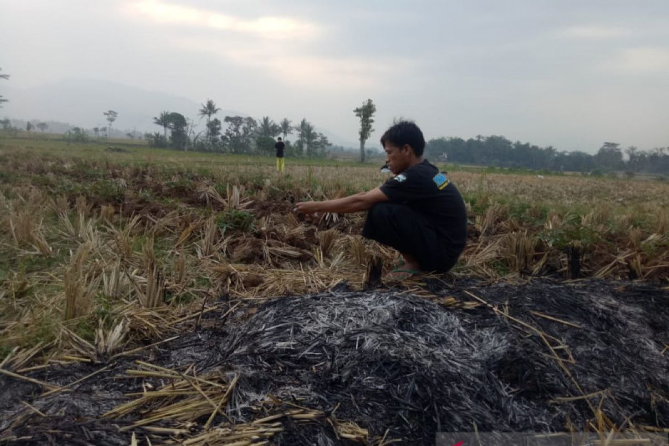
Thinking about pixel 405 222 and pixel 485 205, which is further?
pixel 485 205

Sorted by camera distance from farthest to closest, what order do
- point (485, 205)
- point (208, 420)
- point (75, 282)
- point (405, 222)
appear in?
1. point (485, 205)
2. point (405, 222)
3. point (75, 282)
4. point (208, 420)

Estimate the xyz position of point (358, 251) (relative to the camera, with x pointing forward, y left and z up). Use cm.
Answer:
(422, -22, -26)

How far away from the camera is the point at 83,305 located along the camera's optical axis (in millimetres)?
2836

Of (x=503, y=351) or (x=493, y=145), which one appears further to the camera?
(x=493, y=145)

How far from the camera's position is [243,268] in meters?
3.98

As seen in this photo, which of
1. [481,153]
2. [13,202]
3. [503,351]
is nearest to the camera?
[503,351]

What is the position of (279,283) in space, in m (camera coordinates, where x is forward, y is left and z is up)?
(3.60, 0.44, -0.48)

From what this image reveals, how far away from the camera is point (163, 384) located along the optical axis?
2.16 metres

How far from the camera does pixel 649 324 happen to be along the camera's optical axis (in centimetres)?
310

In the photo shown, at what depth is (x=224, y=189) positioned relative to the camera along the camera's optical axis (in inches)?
282

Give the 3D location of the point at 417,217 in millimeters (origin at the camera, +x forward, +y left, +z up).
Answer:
(3545, -648, 45)

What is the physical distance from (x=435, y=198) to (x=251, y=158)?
2901cm

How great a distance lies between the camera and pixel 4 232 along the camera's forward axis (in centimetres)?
456

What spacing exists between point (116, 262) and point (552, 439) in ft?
10.3

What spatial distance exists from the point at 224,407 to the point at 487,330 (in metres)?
1.54

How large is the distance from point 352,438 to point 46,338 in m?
1.86

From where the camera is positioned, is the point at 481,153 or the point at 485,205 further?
the point at 481,153

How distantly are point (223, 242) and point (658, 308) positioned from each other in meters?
3.71

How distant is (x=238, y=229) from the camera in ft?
16.2

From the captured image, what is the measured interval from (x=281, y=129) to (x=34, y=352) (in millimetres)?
63765

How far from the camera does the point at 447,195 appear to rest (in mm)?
3512

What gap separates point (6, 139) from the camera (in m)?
22.5
